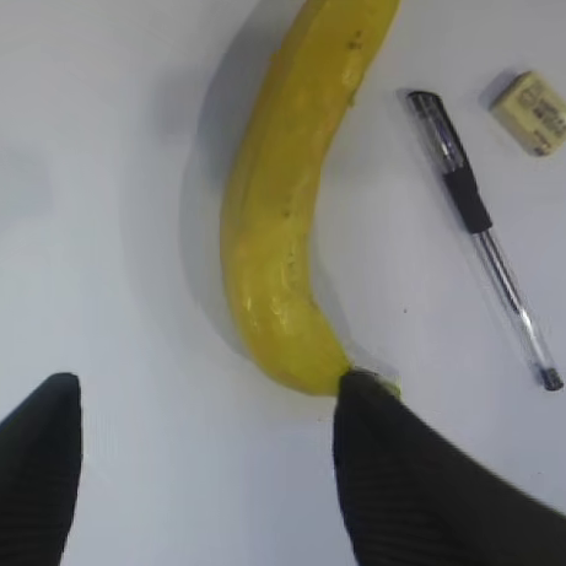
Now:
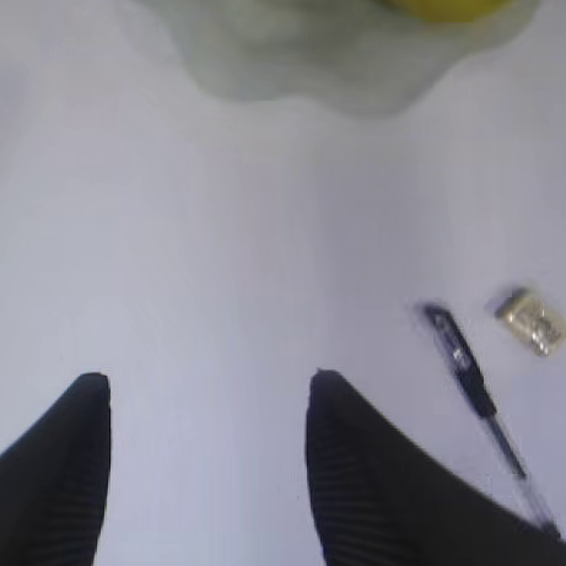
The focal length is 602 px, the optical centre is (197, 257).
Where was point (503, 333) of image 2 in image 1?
[500, 131]
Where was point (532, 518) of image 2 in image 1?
[527, 360]
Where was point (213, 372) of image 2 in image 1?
[148, 169]
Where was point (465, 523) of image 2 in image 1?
on the gripper
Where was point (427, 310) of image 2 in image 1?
[413, 93]
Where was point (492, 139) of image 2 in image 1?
out of view
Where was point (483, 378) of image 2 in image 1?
[476, 185]
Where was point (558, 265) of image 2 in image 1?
[561, 50]
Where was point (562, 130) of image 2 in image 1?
out of view
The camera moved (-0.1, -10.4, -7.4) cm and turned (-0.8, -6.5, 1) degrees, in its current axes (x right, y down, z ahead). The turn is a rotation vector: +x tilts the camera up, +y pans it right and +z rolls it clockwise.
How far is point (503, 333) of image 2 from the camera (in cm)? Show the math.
Same point in image 1: (500, 131)
Lens distortion: small
Without the rotation = (500, 131) rotated by (0.8, 6.5, -1) degrees = (590, 107)
Shift in y = 107 - 333 = -226 px
Pixels from centre = 107 - 257 = -150 px
Depth = (focal length * move down - pixels from centre * move ahead) / shift = (602 * (-10.4) - (-150) * (-7.4)) / (-226) = (-6260.8 - 1110) / (-226) = -7370.8 / (-226) = 32.6 cm
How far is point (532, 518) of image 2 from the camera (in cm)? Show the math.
Same point in image 1: (527, 360)
Lens distortion: small
Without the rotation = (527, 360) rotated by (0.8, 6.5, -1) degrees = (623, 352)
Shift in y = 352 - 518 = -166 px
Pixels from centre = 352 - 257 = 95 px
Depth = (focal length * move down - pixels from centre * move ahead) / shift = (602 * (-10.4) - 95 * (-7.4)) / (-166) = (-6260.8 - (-703)) / (-166) = -5557.8 / (-166) = 33.5 cm
